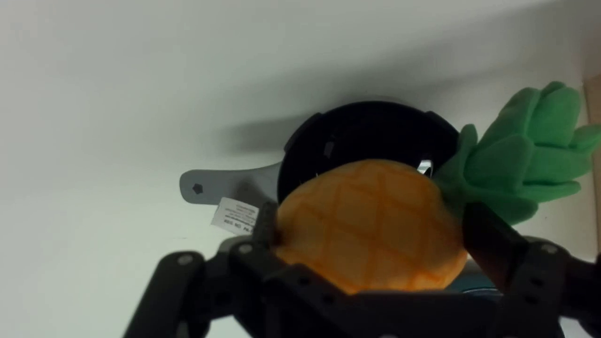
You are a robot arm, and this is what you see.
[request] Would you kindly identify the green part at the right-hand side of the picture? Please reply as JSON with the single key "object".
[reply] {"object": "leafy top of a soft toy pineapple"}
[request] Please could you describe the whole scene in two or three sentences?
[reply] An orange soft toy pineapple with green leaves lies between the spread black fingers of a gripper. Behind it is a black pot with a grey handle, and a small white printed tag is visible near the handle. They are in front of a plain white surface with soft shadows across it.
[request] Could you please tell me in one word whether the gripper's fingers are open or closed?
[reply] Open
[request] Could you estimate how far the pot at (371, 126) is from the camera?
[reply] about 188 millimeters
